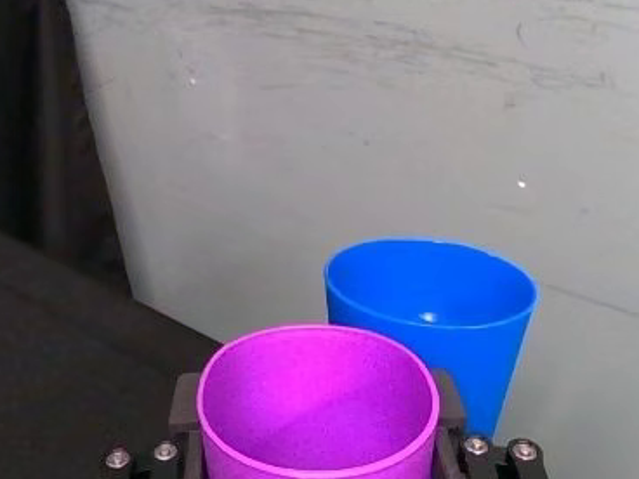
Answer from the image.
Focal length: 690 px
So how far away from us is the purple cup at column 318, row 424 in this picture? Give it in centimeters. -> In this image, the depth of the purple cup at column 318, row 424 is roughly 17.6 centimeters.
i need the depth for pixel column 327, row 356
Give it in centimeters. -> Pixel column 327, row 356 is at a depth of 17.1 centimeters.
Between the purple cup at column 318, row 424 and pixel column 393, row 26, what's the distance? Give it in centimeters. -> Taking depth into account, the purple cup at column 318, row 424 and pixel column 393, row 26 are 49.3 centimeters apart.
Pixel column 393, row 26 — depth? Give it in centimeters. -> As far as I can tell, pixel column 393, row 26 is 60.4 centimeters from the camera.
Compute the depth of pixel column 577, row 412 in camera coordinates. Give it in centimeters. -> The camera is separated from pixel column 577, row 412 by 66.4 centimeters.
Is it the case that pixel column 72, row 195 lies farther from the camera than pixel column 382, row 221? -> yes
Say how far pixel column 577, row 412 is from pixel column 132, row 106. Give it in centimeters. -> The real-world distance between pixel column 577, row 412 and pixel column 132, row 106 is approximately 63.5 centimeters.
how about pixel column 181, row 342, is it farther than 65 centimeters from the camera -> no
